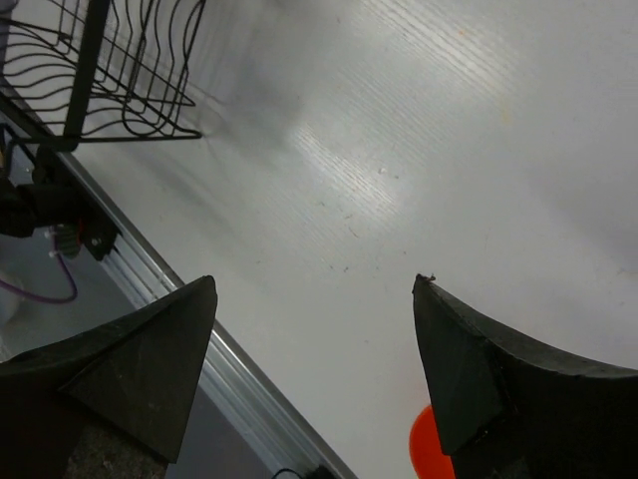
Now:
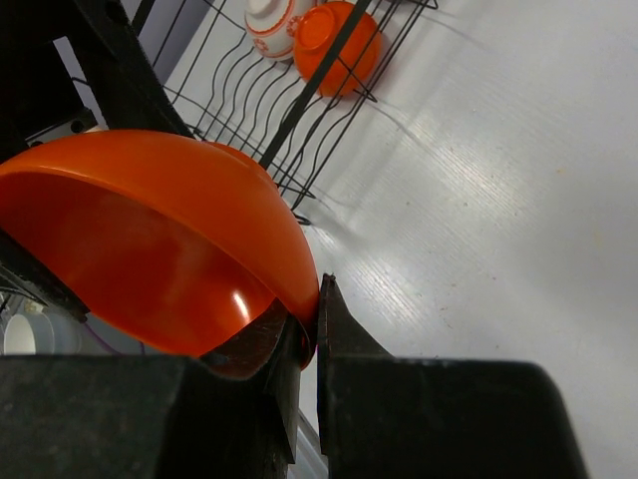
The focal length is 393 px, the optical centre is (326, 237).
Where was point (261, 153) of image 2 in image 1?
[133, 54]
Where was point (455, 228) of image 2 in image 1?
[350, 121]
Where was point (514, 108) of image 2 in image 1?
out of view
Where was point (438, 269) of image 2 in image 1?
[337, 173]
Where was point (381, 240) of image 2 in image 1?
[276, 146]
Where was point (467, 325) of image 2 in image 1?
[372, 232]
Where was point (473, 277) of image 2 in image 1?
[374, 178]
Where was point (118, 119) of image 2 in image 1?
moved
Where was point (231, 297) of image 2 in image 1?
out of view
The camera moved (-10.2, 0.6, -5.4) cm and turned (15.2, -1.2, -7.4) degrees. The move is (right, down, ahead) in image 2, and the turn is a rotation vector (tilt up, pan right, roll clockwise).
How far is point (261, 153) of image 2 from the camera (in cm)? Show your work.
Match in image 1: (133, 54)
Lens distortion: small
Corrected for the turn = (133, 54) rotated by (-15.2, 1.2, 7.4) degrees = (176, 150)
Parallax in x = 176 - 261 = -85 px
Pixels from centre = 176 - 326 = -150 px
Depth = (focal length * move right - pixels from centre * move ahead) / parallax = (393 * (-10.2) - (-150) * (-5.4)) / (-85) = (-4008.6 - 810) / (-85) = -4818.6 / (-85) = 56.7 cm
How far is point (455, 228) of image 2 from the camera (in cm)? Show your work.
Match in image 1: (350, 121)
Lens distortion: small
Corrected for the turn = (350, 121) rotated by (-15.2, 1.2, 7.4) degrees = (365, 232)
Parallax in x = 365 - 455 = -90 px
Pixels from centre = 365 - 326 = 39 px
Depth = (focal length * move right - pixels from centre * move ahead) / parallax = (393 * (-10.2) - 39 * (-5.4)) / (-90) = (-4008.6 - (-210.6)) / (-90) = -3798 / (-90) = 42.2 cm
